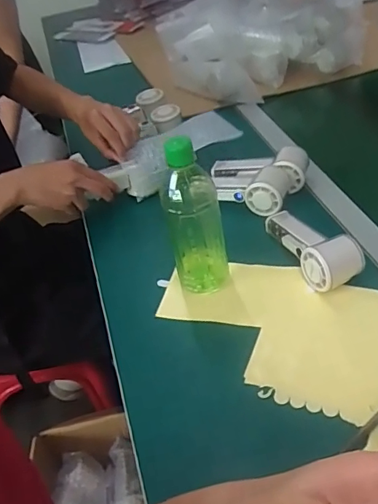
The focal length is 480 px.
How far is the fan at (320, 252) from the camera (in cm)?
63.0
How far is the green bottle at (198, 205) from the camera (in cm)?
57.3
